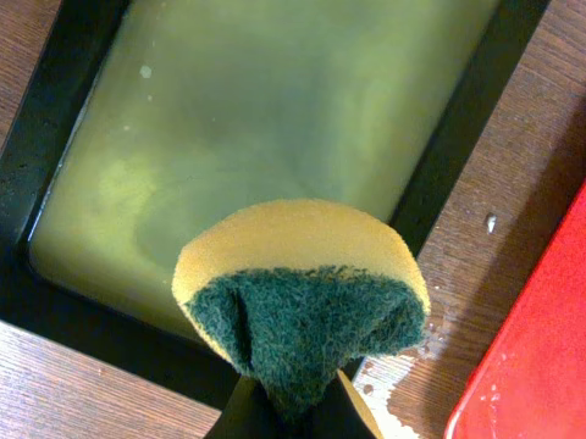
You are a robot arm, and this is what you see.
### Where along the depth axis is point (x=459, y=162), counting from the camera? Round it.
Around 19 cm.

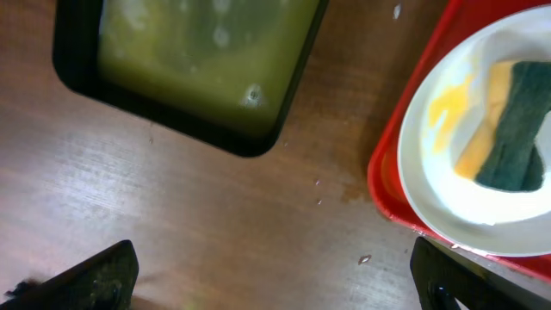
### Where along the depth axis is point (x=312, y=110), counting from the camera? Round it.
Around 24 cm.

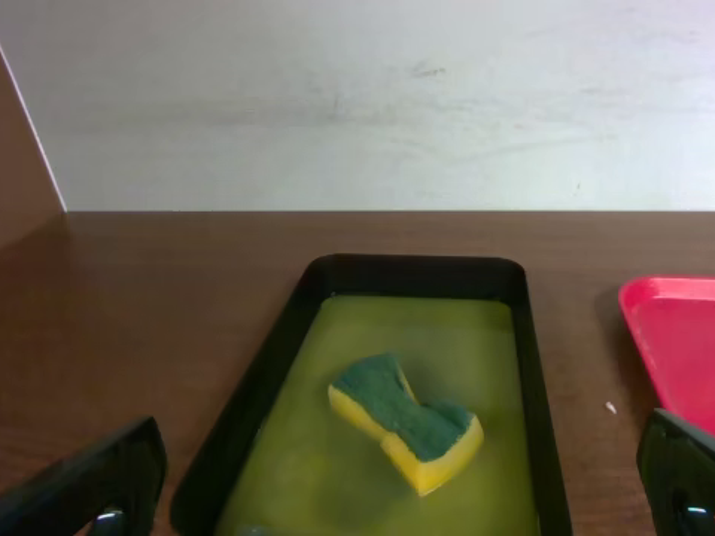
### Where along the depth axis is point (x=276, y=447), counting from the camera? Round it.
Around 31 cm.

